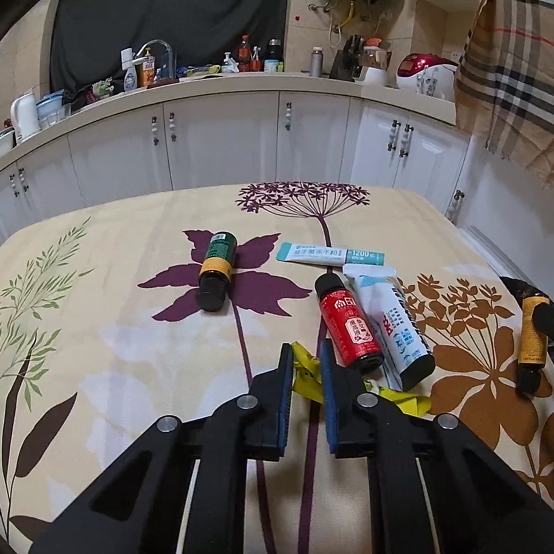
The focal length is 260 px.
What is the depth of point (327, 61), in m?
1.047
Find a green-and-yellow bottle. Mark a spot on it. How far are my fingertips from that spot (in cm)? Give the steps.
Where the fingertips would meet: at (305, 354), depth: about 13.1 cm
Green-and-yellow bottle: at (216, 271), depth: about 17.0 cm
Forward = object depth - fingertip depth = 17.0 - 13.1 = 3.9 cm
Right of the fingertips: about -6.1 cm
Down from the fingertips: about -4.5 cm
Total distance = sqrt(forward^2 + right^2 + down^2) = sqrt(3.9^2 + (-6.1)^2 + (-4.5)^2) = 8.5 cm
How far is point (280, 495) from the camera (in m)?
0.094
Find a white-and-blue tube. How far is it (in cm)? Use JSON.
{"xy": [396, 324], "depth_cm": 13.5}
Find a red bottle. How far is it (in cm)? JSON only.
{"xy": [347, 326], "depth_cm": 14.7}
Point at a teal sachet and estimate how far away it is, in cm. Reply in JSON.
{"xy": [330, 255], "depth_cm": 20.9}
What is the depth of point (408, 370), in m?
0.121
